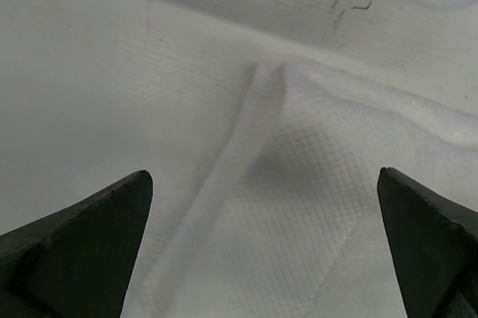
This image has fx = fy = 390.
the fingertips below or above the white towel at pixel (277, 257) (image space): above
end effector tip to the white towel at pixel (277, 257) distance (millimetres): 106
